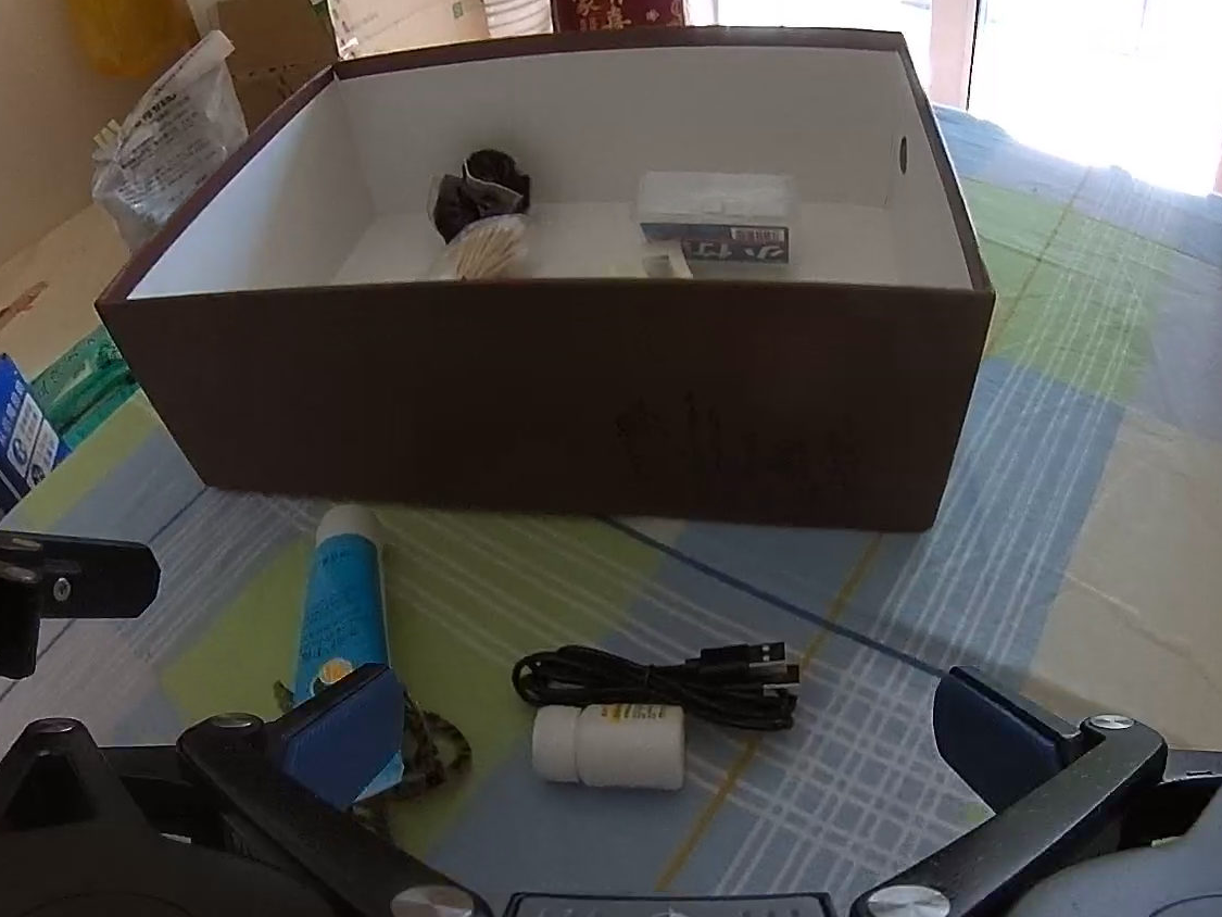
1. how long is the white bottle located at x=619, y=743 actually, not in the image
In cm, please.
Approximately 4.8 centimeters.
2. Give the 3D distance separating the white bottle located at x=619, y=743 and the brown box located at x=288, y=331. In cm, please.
Approximately 18.6 centimeters.
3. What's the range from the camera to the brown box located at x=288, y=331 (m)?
Approximately 0.271 meters.
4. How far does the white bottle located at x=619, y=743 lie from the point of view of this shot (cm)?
Approximately 24.7 centimeters.
